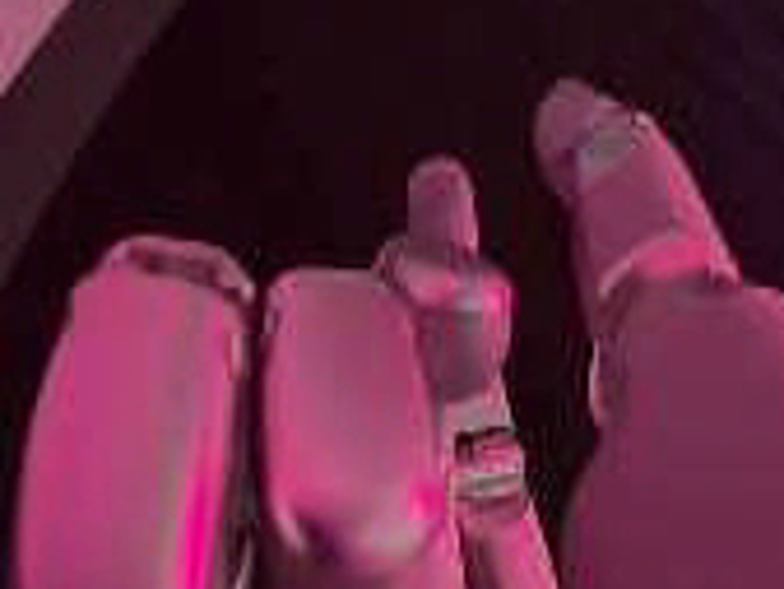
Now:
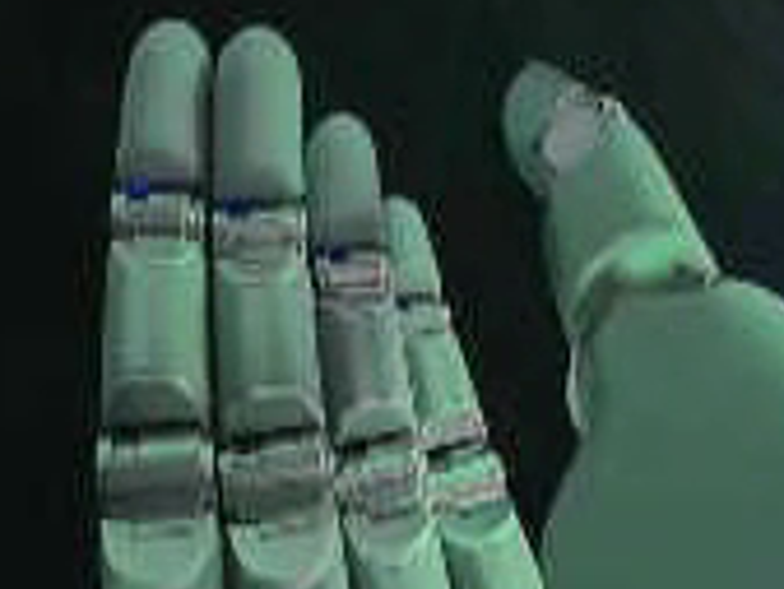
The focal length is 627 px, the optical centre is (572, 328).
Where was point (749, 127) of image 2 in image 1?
out of view
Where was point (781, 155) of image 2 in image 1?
out of view
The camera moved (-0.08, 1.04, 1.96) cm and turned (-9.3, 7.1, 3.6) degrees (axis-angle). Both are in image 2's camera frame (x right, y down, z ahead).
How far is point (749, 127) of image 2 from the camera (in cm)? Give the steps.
Same point in image 1: out of view, so can't triangulate
Depth by eye ≈ 100.4 cm
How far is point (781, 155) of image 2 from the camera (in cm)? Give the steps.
Same point in image 1: out of view, so can't triangulate
Depth by eye ≈ 104.0 cm
